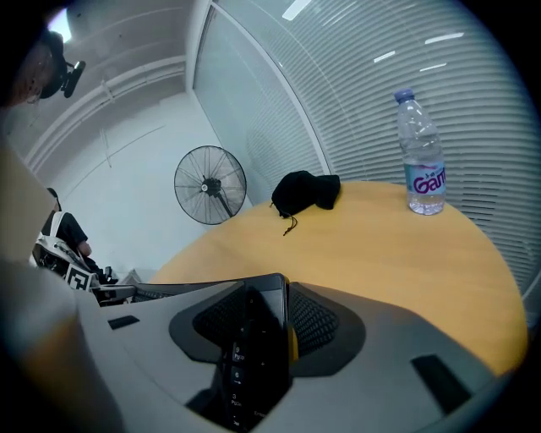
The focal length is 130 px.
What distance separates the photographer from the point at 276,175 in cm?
87.9

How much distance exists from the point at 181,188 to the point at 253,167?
0.716 meters

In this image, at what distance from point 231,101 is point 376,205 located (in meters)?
1.134

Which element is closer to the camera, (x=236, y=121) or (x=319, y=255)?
(x=319, y=255)

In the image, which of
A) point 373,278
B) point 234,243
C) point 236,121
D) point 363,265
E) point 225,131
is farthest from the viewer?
point 225,131

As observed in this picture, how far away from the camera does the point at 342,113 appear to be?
363mm

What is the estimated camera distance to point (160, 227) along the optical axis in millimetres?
1179

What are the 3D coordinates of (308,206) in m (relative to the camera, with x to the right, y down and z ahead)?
(0.112, -0.034, 0.367)

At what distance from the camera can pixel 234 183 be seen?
44.92 inches

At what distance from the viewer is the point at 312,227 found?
0.258 meters

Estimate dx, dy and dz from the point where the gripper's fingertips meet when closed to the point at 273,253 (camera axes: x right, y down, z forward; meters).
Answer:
(0.012, 0.014, 0.134)

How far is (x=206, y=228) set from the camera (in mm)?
1421

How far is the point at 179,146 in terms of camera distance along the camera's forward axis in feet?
3.794

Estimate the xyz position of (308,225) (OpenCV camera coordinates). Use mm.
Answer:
(84, 16, 274)

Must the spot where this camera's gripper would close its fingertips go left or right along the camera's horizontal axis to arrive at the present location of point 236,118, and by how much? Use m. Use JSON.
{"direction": "left", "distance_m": 0.260}

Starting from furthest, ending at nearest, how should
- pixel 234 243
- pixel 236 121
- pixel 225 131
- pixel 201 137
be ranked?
pixel 201 137 > pixel 225 131 > pixel 236 121 > pixel 234 243

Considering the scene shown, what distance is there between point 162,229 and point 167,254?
11.86 inches

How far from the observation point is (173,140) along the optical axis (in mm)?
1117

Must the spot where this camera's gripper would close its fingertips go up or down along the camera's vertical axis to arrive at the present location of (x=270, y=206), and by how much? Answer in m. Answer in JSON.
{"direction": "up", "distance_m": 0.105}

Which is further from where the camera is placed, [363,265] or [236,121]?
[236,121]

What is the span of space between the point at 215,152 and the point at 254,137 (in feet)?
1.408

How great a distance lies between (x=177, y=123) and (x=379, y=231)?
1.929m

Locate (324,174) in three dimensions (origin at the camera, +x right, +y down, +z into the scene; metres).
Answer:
(0.264, -0.216, 0.587)

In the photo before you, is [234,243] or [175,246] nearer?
[234,243]

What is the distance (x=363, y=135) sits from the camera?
0.357 m

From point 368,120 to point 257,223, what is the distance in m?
0.533

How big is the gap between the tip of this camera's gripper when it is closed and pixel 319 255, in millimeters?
110
